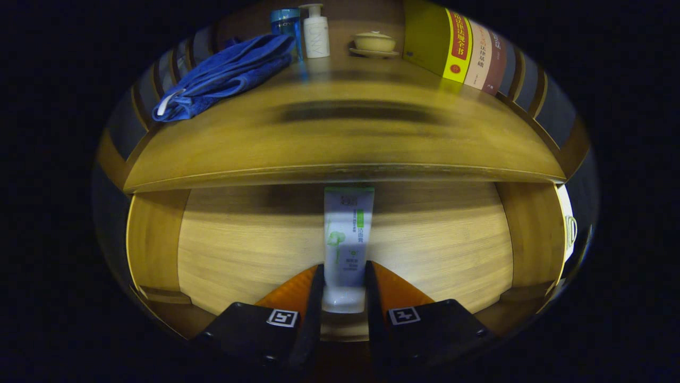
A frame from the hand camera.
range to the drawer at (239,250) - 16.0 cm.
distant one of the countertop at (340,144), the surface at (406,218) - The surface at (406,218).
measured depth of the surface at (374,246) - 16.5 cm.
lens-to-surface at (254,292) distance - 14.1 cm.
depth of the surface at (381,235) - 17.0 cm.
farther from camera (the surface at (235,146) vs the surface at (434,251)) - The surface at (434,251).
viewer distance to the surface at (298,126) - 8.0 cm.
